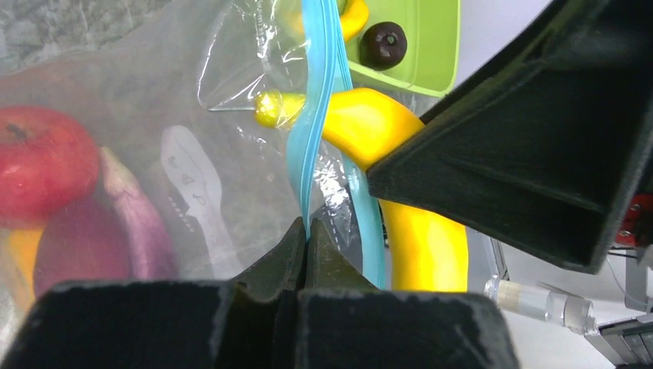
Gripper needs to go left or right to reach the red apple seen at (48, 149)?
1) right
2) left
2
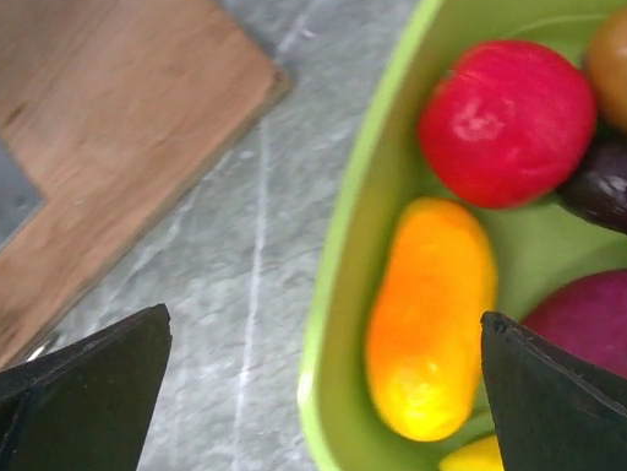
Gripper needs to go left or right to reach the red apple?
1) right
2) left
1
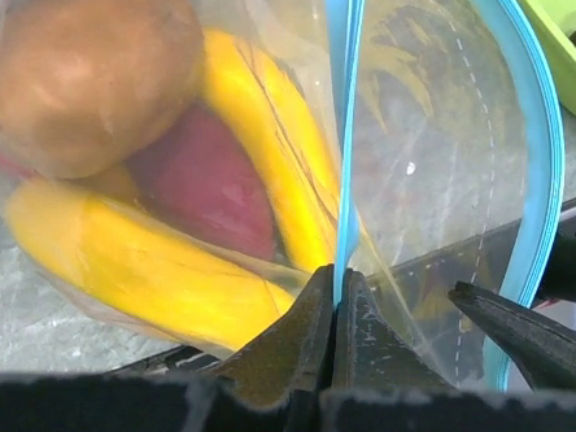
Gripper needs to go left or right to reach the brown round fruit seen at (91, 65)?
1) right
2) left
2
